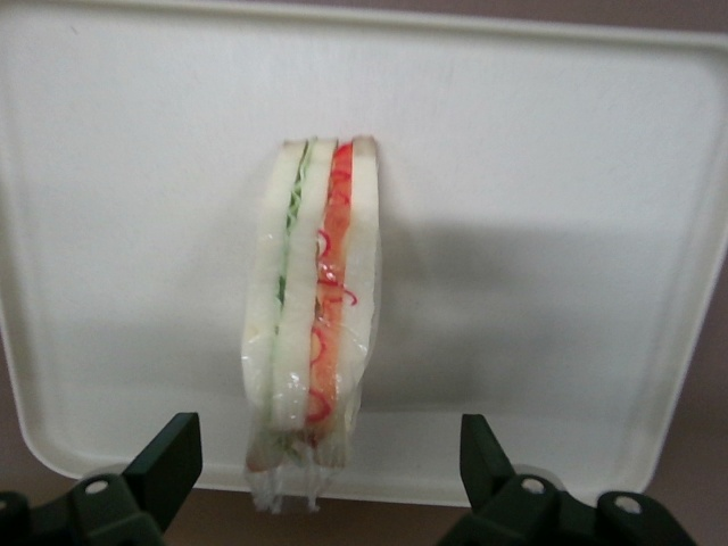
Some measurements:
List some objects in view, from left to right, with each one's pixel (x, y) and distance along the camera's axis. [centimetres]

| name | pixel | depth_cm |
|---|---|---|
| wrapped sandwich | [308, 332] | 16.4 |
| white tray | [554, 215] | 22.6 |

